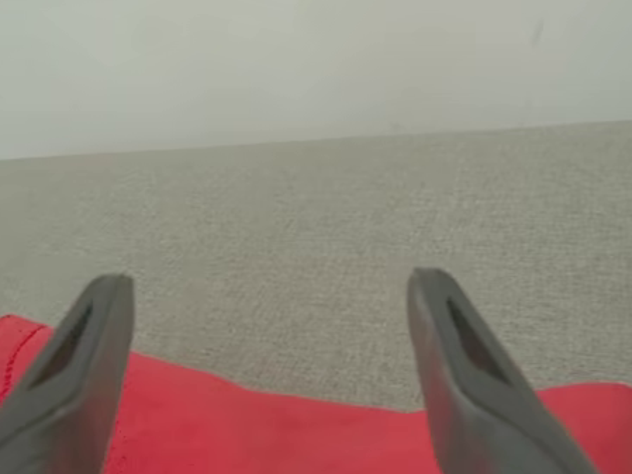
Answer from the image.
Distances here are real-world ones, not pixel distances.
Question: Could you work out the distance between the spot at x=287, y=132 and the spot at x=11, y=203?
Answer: Around 26.4 cm.

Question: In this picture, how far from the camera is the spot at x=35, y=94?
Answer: Around 73.4 cm.

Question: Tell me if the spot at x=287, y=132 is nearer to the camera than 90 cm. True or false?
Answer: True.

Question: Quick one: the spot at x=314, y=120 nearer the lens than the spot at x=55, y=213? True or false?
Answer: False.

